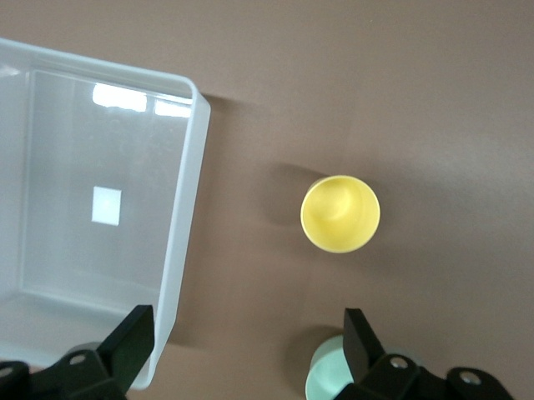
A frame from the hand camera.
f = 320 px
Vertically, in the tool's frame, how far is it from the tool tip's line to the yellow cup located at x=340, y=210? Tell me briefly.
Looks like 1.3 inches up.

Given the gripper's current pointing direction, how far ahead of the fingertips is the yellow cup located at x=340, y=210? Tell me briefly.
9.3 inches along the approach axis.

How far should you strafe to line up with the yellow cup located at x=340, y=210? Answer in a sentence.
My estimate is 3.8 inches to the right.

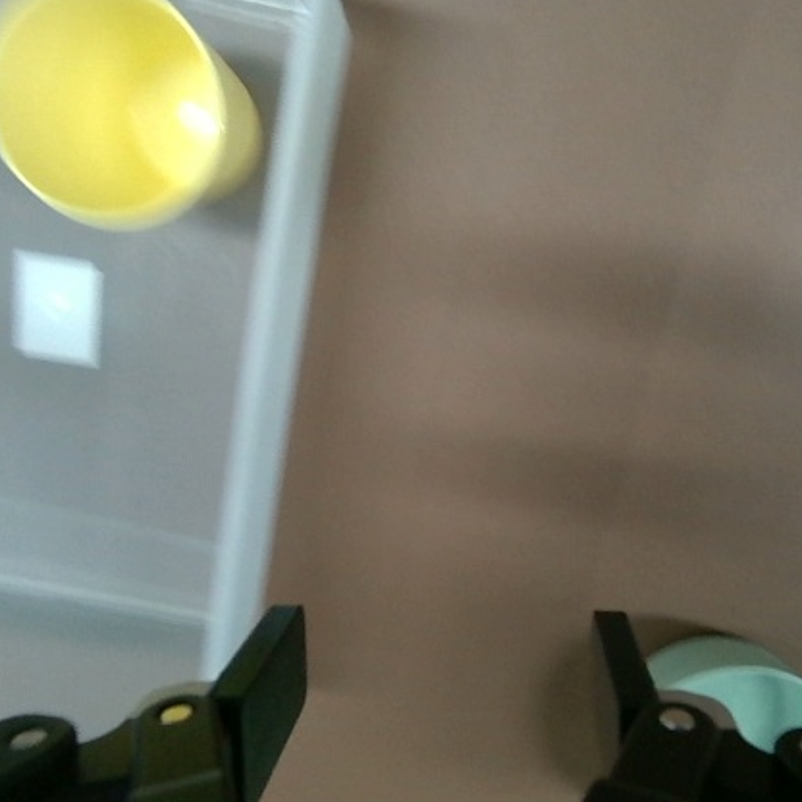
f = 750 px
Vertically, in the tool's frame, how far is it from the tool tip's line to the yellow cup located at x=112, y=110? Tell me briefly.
Looks like 6.4 inches up.

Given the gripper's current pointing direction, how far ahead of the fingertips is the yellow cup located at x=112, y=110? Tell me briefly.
5.9 inches along the approach axis.

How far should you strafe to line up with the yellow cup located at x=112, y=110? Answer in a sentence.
My estimate is 5.7 inches to the left.

